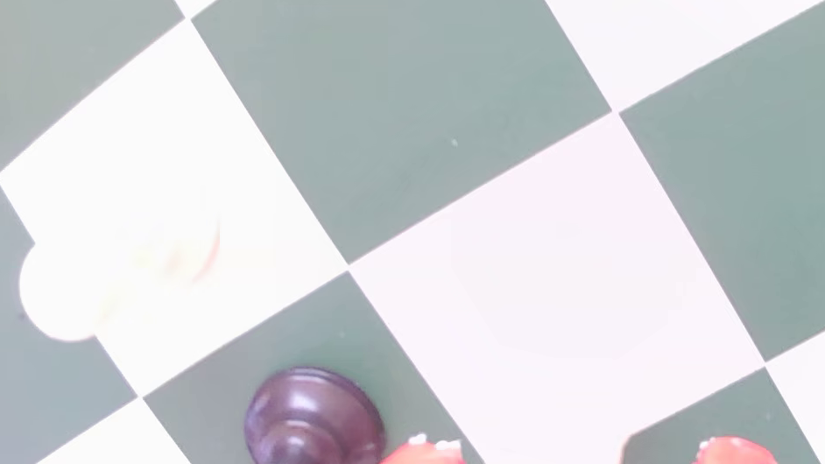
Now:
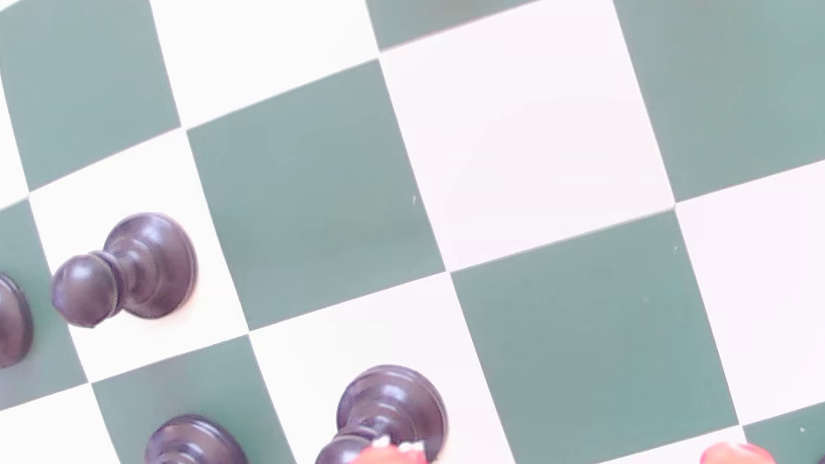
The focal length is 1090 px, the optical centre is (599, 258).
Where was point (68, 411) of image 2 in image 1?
out of view
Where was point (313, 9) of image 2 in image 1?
out of view
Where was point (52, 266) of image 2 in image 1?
out of view
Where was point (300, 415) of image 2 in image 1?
out of view
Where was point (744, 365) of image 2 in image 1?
out of view
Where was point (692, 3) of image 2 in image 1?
out of view
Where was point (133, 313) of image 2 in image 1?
out of view
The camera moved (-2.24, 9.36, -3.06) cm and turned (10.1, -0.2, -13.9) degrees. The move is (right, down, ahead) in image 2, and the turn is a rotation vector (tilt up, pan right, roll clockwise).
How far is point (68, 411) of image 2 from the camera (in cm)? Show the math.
Match in image 1: out of view, so can't triangulate
Depth ≈ 17.9 cm
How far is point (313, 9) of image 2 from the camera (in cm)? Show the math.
Match in image 1: out of view, so can't triangulate
Depth ≈ 16.6 cm
